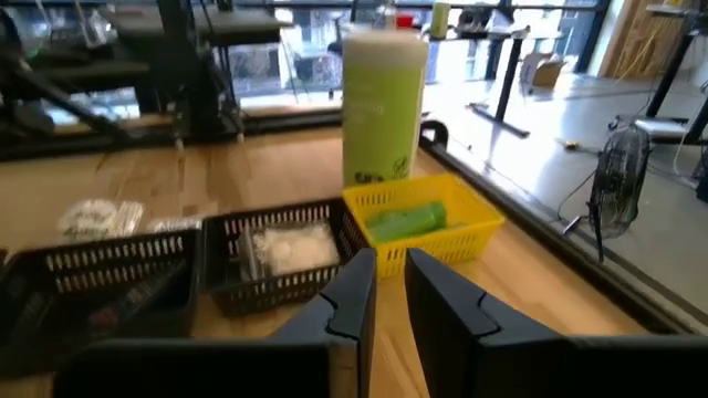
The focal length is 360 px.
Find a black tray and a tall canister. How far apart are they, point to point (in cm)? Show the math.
Black tray: at (245, 297), depth ~ 31.0 cm
Tall canister: at (384, 53), depth ~ 40.3 cm
Gap across the image ~ 28.0 cm
Depth gap = 40.3 - 31.0 = 9.3 cm
Distance = sqrt(gap across the image**2 + depth gap**2) = sqrt(28.0**2 + 9.3**2) = 29.5 cm
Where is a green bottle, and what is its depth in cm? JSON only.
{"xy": [422, 220], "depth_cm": 39.2}
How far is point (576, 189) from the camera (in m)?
2.341
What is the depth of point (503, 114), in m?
3.421
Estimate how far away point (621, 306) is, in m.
0.356
